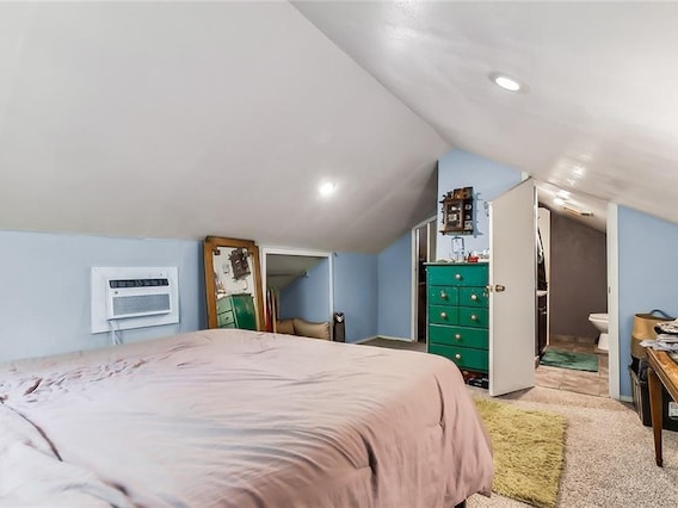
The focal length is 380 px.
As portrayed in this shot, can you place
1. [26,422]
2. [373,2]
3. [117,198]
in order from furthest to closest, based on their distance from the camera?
[117,198], [373,2], [26,422]

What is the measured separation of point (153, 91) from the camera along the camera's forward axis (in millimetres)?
1919

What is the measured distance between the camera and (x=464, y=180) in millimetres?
4063

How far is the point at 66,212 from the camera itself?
7.45ft

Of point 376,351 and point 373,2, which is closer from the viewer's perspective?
point 373,2

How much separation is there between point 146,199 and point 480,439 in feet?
7.86

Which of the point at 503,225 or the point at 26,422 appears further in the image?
the point at 503,225

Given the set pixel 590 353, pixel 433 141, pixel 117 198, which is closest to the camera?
pixel 117 198

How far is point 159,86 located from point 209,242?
1.47 m

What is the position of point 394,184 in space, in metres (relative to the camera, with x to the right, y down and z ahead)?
(0.62, -0.77, 4.19)

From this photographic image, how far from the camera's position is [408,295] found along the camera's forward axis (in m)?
5.52

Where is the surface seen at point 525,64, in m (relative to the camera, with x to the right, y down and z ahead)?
(0.67, -0.68, 1.36)

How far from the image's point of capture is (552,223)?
18.9 ft

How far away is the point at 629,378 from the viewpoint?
9.96 ft

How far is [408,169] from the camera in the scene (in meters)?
4.11

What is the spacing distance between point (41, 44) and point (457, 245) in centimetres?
365

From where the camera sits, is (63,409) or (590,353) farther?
(590,353)

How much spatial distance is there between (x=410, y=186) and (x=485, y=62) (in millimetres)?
3002

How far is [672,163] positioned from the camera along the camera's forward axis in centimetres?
158

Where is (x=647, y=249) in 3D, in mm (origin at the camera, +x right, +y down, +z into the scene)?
(2421, -33, 2972)

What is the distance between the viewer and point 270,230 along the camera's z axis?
12.1 ft

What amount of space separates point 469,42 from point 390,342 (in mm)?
4546

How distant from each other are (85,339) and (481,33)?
8.93ft
